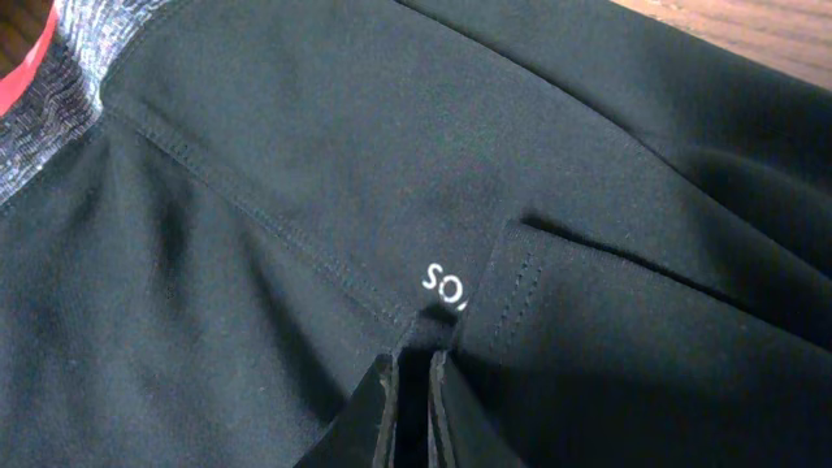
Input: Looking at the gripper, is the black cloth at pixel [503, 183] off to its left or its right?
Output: right
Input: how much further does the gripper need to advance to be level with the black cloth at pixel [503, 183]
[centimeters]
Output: 3.1 cm
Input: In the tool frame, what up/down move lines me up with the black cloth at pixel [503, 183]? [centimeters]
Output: up by 3.8 cm
